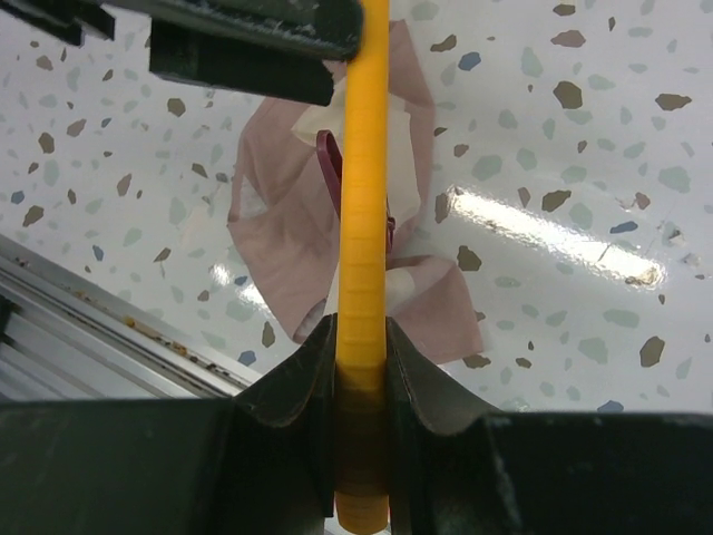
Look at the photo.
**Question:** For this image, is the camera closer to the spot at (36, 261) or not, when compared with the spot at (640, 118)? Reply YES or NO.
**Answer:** NO.

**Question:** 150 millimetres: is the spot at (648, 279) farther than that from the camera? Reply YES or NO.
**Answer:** YES.

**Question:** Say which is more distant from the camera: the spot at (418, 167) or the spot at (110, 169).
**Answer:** The more distant is the spot at (110, 169).

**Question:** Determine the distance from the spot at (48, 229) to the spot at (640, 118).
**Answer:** Approximately 479 millimetres.

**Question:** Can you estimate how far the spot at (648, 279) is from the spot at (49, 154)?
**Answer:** Roughly 493 millimetres.

